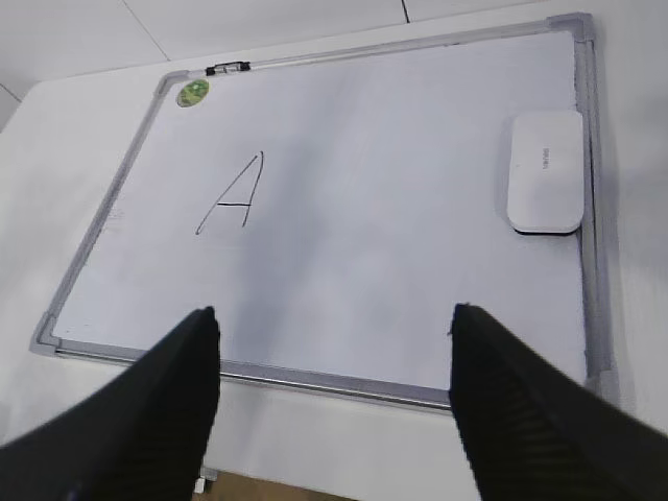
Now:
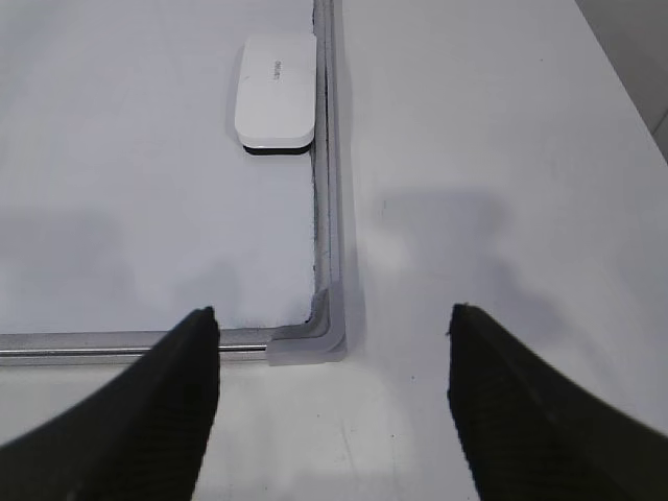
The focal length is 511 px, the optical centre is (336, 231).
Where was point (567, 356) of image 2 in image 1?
out of view
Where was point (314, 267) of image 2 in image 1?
[585, 353]
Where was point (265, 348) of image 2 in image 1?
hidden
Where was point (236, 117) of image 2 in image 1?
[508, 206]
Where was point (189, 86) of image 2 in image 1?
[460, 165]
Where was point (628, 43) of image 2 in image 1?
out of view
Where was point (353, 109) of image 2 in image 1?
[620, 184]
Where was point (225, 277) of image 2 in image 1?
hidden
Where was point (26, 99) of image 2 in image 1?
[337, 182]
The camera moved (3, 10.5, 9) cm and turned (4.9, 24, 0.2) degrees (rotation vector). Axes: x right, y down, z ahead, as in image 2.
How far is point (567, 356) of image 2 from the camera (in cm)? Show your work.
Match in image 1: out of view, so can't triangulate
Estimated depth ≈ 31.1 cm
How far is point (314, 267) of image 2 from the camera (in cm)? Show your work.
Match in image 1: (585, 353)
Lens distortion: small
With the camera's turn undone = (585, 353) rotated by (-4.9, -24, -0.2) degrees = (357, 385)
Shift in y = 385 - 267 = 118 px
Pixels from centre = 385 - 231 = 154 px
Depth = (focal length × move down - pixels from centre × move ahead) / shift = (511 × 10.5 - 154 × 9) / 118 = (5365.5 - 1386) / 118 = 3979.5 / 118 = 33.7 cm
